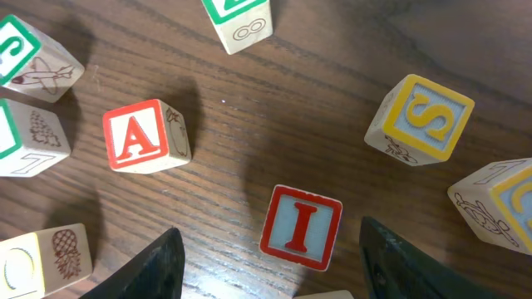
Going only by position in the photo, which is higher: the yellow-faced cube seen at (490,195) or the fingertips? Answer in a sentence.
In the photo, the yellow-faced cube seen at (490,195) appears higher than the fingertips.
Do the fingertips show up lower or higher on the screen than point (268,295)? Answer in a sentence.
In the picture, the fingertips appear higher than point (268,295).
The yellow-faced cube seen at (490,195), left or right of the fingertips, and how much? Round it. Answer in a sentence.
The off-center distance of the yellow-faced cube seen at (490,195) from the gripper centerline is 4in right.
